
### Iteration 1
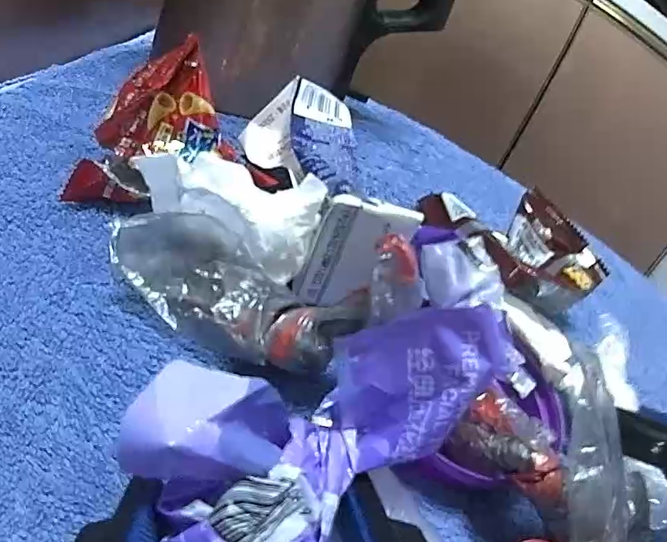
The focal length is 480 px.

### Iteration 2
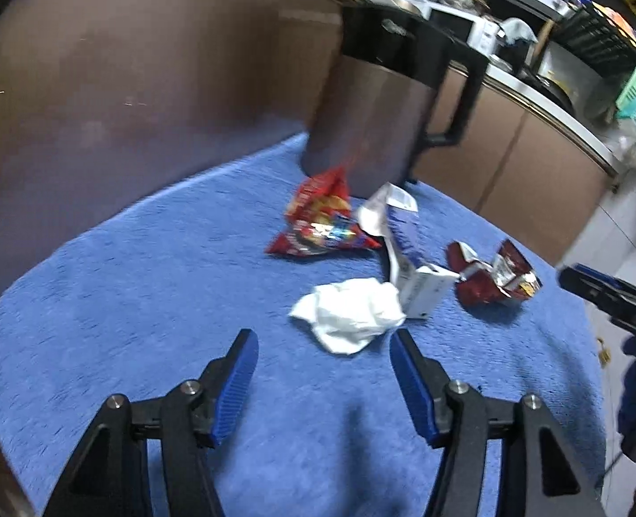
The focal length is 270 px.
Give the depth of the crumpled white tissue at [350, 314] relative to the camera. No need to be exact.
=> I'd say 17 cm.
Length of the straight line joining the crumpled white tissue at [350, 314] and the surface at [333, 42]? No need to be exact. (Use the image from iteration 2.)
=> 45 cm
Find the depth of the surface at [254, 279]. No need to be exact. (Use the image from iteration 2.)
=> Around 20 cm.
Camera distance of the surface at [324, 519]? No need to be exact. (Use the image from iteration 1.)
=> Its depth is about 10 cm.
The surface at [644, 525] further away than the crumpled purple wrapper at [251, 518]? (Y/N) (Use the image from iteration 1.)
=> Y
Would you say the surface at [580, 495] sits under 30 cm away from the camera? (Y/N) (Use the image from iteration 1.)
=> Y
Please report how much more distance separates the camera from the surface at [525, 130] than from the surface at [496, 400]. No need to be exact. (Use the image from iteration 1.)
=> The surface at [525, 130] is farther by 81 cm.
